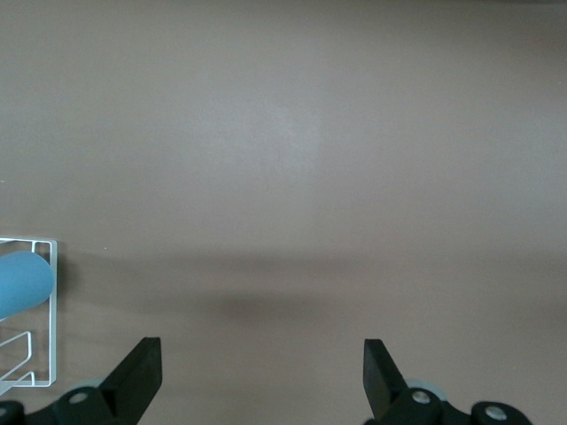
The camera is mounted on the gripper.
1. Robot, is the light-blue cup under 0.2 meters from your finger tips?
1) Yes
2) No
2
